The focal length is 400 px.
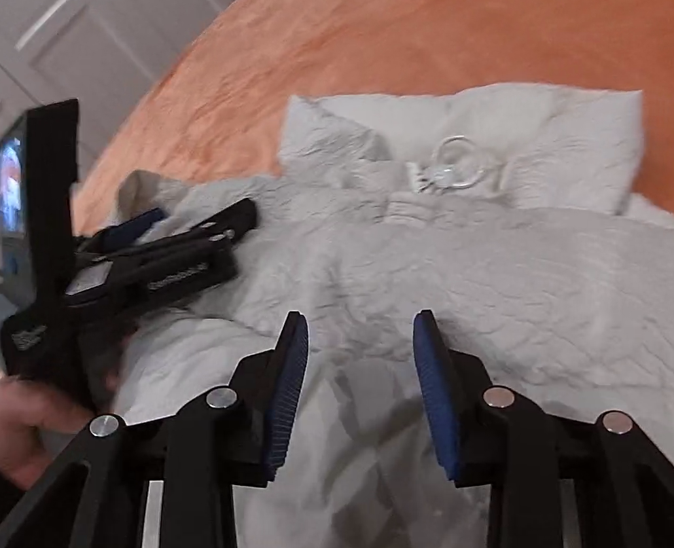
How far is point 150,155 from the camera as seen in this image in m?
0.464

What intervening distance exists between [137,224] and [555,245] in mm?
257

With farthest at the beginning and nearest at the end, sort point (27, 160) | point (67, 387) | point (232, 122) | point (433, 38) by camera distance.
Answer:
point (232, 122) > point (433, 38) > point (67, 387) > point (27, 160)

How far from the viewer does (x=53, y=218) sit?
0.141m

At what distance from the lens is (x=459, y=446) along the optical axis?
72 mm

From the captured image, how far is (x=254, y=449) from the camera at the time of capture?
73mm

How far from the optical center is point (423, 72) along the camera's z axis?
0.305 m

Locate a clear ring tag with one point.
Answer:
(457, 171)

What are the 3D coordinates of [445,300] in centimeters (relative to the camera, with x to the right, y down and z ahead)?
(4.0, 1.0, 14.5)

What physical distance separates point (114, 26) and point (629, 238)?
1.395 m

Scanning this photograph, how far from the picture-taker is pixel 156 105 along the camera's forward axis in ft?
1.786

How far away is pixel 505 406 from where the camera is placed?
75mm

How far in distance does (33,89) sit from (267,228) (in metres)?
1.151

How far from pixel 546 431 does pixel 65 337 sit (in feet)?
0.586

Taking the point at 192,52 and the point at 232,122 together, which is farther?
the point at 192,52

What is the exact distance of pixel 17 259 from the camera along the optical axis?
0.131 m

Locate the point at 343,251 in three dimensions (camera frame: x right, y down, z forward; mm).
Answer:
(3, -10, 181)

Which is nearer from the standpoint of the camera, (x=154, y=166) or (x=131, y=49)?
(x=154, y=166)
